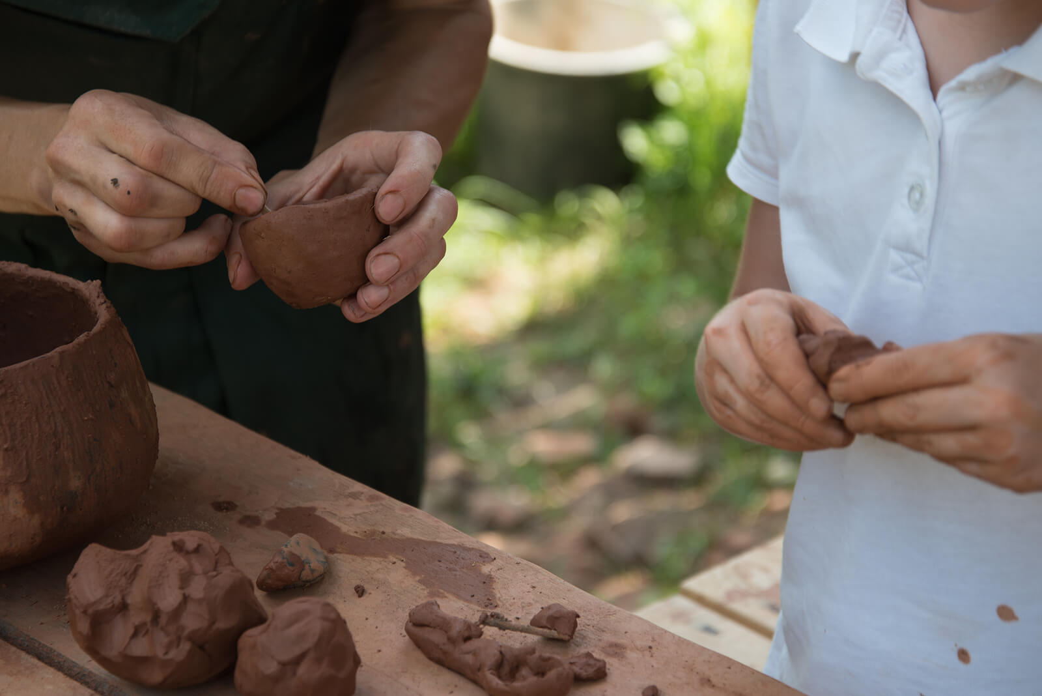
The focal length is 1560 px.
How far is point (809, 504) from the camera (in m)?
1.003
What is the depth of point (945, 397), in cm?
79.9
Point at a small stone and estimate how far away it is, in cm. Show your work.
Pixel: (656, 459)
Edge pixels: (612, 455), (699, 464)
Size in the image = √((699 − 612)² + (464 − 455)²) = 87 px
Physical size ≈ 10.6 cm
Distance from the camera = focal length × physical size / size in the image = 1560 × 10.6 / 87 = 190.1 cm
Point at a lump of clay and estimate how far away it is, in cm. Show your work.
Pixel: (161, 609)
Edge pixels: (68, 605), (264, 612)
Size in the image = √((264 − 68)² + (612 − 605)²) = 196 px
Physical size ≈ 10.4 cm
Distance from the camera = focal length × physical size / size in the image = 1560 × 10.4 / 196 = 82.8 cm
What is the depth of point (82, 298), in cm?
95.2
